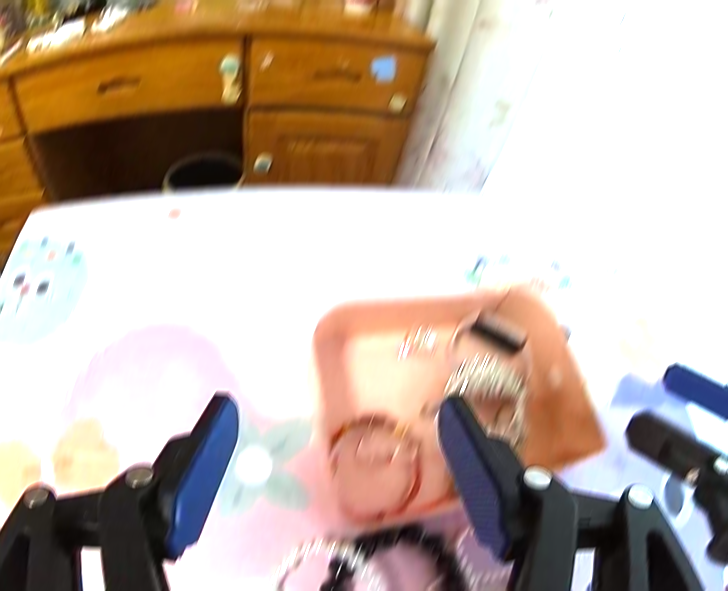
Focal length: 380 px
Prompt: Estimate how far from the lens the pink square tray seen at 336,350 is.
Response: 25 cm

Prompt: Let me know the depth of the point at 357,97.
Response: 67 cm

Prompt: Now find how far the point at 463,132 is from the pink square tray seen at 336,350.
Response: 48 cm

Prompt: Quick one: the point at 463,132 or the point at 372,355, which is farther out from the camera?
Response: the point at 463,132

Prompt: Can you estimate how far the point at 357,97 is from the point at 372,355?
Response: 59 cm

